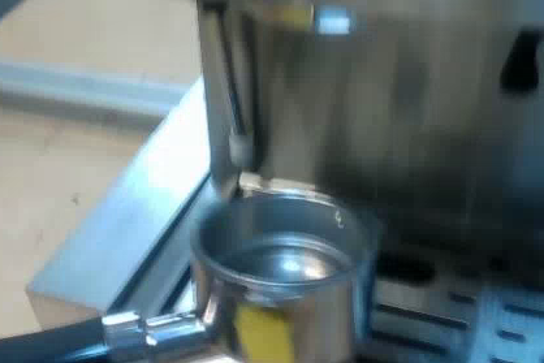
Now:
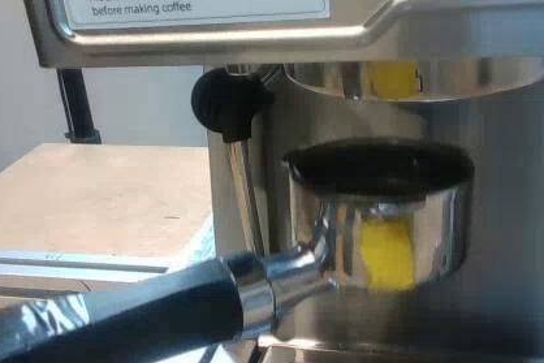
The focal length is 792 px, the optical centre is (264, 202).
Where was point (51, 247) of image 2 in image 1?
[92, 68]
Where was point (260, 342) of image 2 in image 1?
[242, 183]
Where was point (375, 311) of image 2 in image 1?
[334, 162]
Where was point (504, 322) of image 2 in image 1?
[439, 179]
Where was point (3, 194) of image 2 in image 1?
[53, 10]
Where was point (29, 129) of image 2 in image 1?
out of view
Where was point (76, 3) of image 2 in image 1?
out of view
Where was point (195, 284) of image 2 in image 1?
moved
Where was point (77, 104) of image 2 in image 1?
out of view
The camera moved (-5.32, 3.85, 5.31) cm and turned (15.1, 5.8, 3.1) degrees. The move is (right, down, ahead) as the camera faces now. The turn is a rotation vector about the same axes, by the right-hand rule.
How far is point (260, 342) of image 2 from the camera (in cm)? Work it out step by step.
In image 1: (242, 183)
Lens distortion: small
Corrected for the turn = (242, 183) rotated by (-15.1, -5.8, -3.1) degrees = (164, 400)
Disparity in x = 164 - 260 = -96 px
Pixels from centre = 164 - 264 = -100 px
Depth = (focal length * move right - pixels from centre * move ahead) / disparity = (792 * (-5.32) - (-100) * 5.31) / (-96) = (-4213.44 - (-531)) / (-96) = -3682.44 / (-96) = 38.4 cm
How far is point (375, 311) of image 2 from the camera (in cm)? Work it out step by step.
In image 1: (334, 162)
Lens distortion: small
Corrected for the turn = (334, 162) rotated by (-15.1, -5.8, -3.1) degrees = (257, 372)
Disparity in x = 257 - 375 = -118 px
Pixels from centre = 257 - 264 = -7 px
Depth = (focal length * move right - pixels from centre * move ahead) / disparity = (792 * (-5.32) - (-7) * 5.31) / (-118) = (-4213.44 - (-37.17)) / (-118) = -4176.27 / (-118) = 35.4 cm
